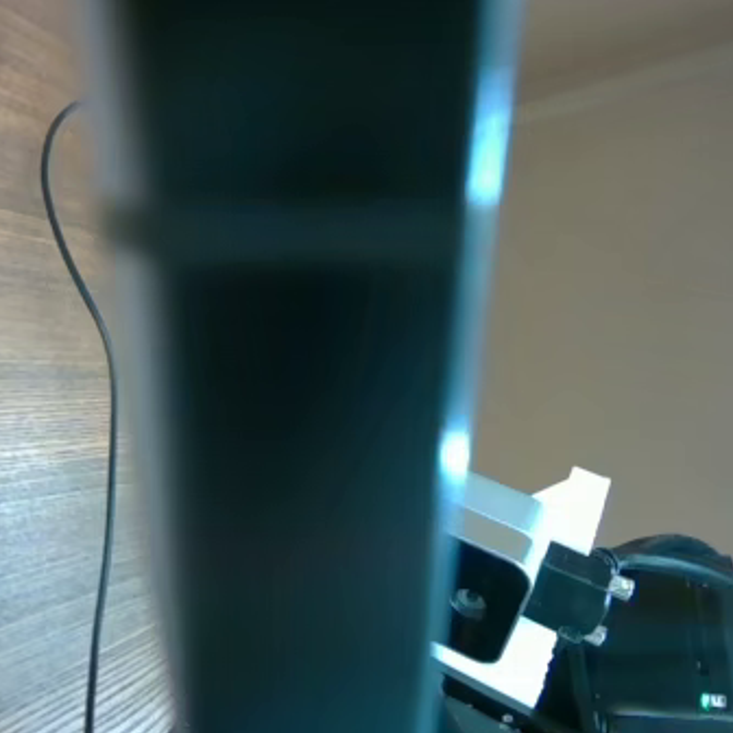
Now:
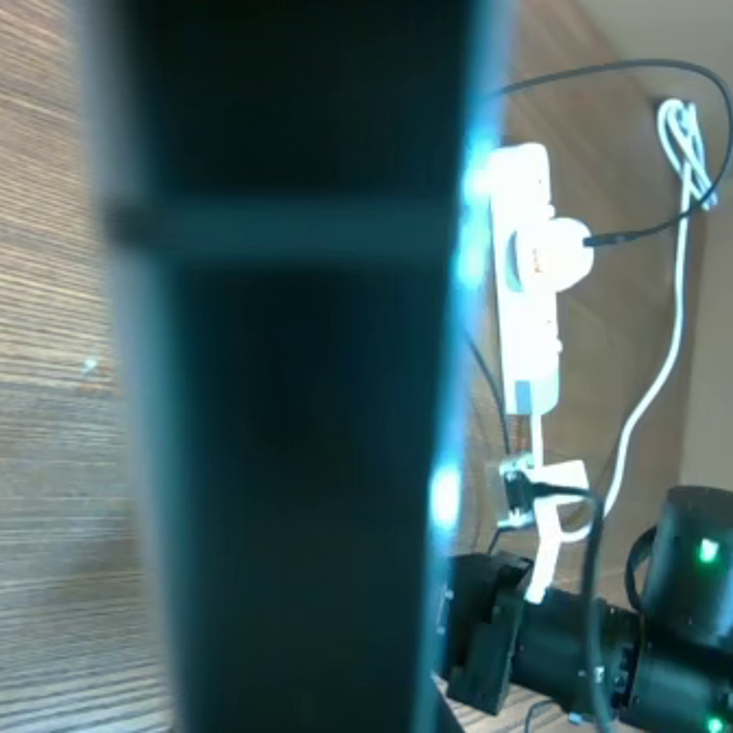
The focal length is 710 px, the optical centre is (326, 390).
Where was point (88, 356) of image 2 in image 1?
out of view
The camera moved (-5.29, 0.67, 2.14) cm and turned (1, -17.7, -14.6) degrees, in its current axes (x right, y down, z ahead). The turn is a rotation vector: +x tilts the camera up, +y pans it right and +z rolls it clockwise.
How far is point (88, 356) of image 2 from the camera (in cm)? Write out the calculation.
In image 1: out of view, so can't triangulate
Estimated depth ≈ 30.1 cm
